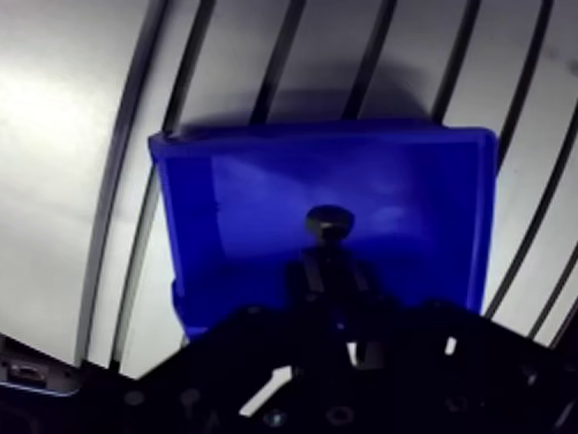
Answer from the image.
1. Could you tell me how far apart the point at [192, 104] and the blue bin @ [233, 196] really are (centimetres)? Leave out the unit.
6.1
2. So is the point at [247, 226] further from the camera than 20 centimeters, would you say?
Yes
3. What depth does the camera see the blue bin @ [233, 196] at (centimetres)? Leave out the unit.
26.7
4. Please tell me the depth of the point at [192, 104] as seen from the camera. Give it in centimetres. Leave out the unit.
25.2
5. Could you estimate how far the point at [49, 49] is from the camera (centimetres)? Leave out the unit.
22.7
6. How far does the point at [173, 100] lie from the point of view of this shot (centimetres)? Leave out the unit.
25.5
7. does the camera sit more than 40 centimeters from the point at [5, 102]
No
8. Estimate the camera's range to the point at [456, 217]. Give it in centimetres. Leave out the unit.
22.6
